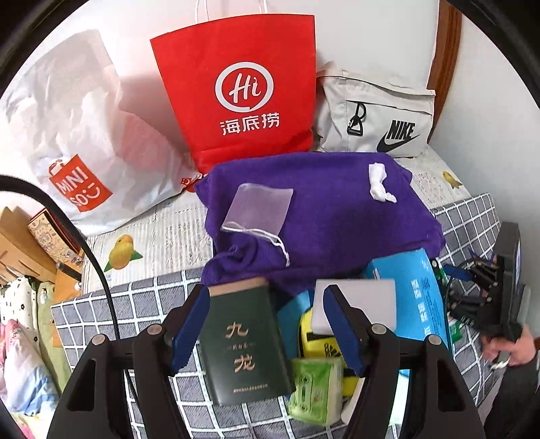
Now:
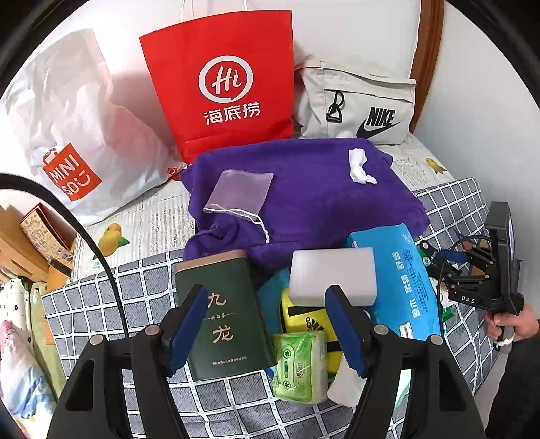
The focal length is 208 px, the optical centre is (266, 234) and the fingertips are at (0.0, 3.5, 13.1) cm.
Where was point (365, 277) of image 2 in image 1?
[386, 309]
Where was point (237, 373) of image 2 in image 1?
[258, 400]
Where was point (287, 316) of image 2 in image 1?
[306, 341]
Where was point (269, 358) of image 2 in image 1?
[289, 386]
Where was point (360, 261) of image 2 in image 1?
[383, 293]
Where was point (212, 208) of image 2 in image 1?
[230, 227]
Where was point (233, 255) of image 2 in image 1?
[254, 283]
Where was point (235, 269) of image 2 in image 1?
[256, 298]
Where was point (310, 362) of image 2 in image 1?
[327, 388]
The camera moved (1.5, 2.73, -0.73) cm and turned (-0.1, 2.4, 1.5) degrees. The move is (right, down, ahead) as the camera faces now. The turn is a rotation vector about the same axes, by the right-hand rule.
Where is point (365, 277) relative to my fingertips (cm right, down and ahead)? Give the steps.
Match in image 1: (386, 309)
Lens distortion: too large to triangulate
Depth by eye ≈ 16.7 cm
Right of the camera ≈ 8.7 cm
Down from the camera ≈ 3.8 cm
Offset = (right, down, depth) - fingertips = (8.7, 3.8, 16.7) - (0.0, 3.5, 13.1) = (8.7, 0.3, 3.6) cm
Between the fingers? no
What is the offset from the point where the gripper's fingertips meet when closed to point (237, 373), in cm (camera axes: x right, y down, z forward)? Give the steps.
Match in image 1: (258, 400)
Lens distortion: too large to triangulate
Depth by eye ≈ 14.8 cm
Right of the camera ≈ -2.5 cm
Down from the camera ≈ 11.9 cm
Offset = (right, down, depth) - fingertips = (-2.5, 11.9, 14.8) - (0.0, 3.5, 13.1) = (-2.5, 8.4, 1.7) cm
Between the fingers? no
